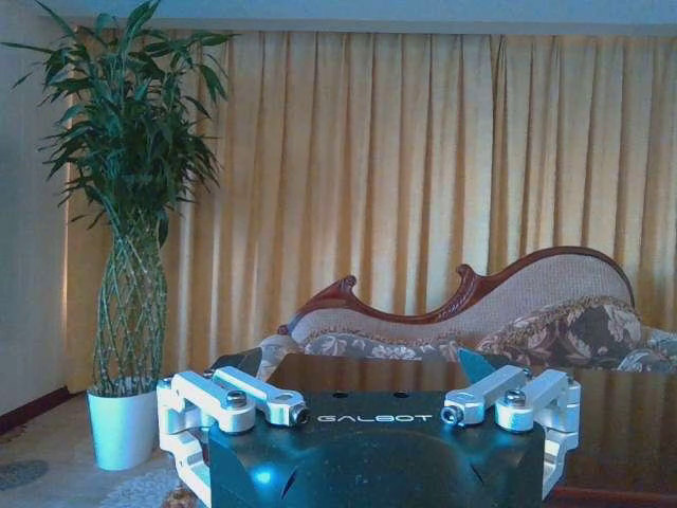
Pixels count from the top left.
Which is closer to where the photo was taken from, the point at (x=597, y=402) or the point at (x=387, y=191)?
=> The point at (x=597, y=402).
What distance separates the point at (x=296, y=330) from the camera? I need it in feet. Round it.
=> 7 feet.
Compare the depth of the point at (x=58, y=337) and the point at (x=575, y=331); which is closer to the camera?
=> The point at (x=575, y=331).
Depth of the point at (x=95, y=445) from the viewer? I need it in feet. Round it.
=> 6 feet.
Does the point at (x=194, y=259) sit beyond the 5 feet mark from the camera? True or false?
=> True.
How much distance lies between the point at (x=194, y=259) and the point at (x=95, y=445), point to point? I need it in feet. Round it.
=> 4 feet.
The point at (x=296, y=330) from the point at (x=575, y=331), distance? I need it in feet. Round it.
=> 4 feet.
